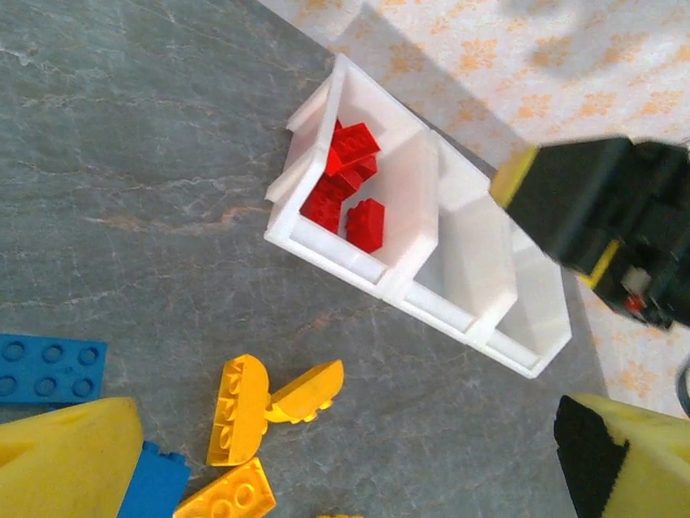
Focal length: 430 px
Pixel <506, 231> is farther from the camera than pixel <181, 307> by 17.3 cm.
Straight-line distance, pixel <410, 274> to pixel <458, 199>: 17.8 cm.
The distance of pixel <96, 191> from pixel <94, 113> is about 6.1 cm.
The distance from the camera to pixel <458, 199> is 49.9 cm.
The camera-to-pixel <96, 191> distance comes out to 27.3 cm.
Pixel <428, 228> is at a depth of 36.1 cm.
